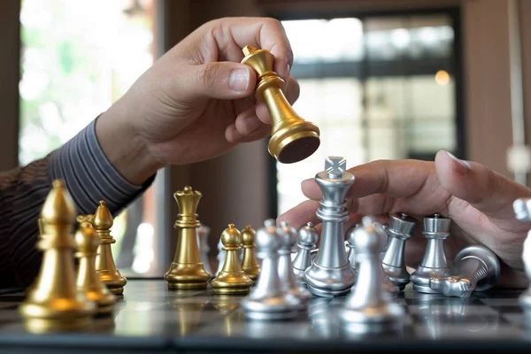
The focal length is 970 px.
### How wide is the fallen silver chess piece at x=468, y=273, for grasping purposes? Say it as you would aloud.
two centimetres

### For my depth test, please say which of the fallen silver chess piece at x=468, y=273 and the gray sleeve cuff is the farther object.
the gray sleeve cuff

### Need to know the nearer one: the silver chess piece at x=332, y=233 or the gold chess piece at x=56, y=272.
the gold chess piece

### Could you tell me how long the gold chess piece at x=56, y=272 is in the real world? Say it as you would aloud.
six centimetres

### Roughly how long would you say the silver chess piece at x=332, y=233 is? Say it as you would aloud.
seven centimetres

